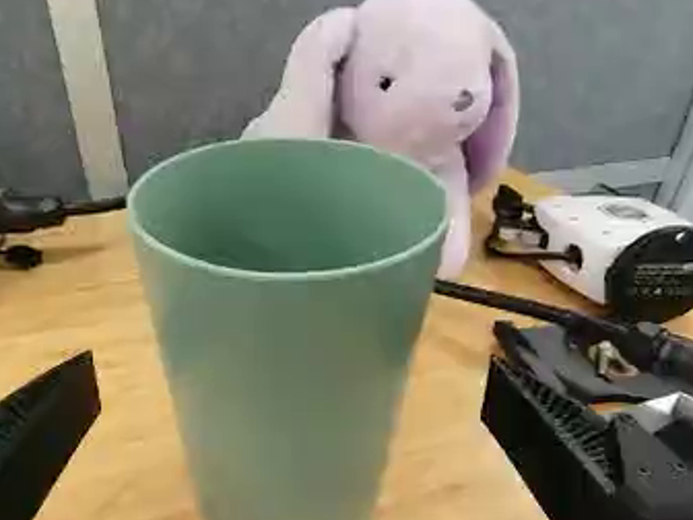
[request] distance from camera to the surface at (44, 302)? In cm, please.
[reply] ~35.2 centimetres
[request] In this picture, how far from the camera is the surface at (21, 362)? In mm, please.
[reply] ~300 millimetres
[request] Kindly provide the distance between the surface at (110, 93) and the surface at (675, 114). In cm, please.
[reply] ~78.8 centimetres
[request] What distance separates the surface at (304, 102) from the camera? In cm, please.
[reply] ~34.3 centimetres
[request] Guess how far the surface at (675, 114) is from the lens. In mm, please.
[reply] ~780 millimetres
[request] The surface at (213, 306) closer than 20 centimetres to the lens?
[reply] Yes
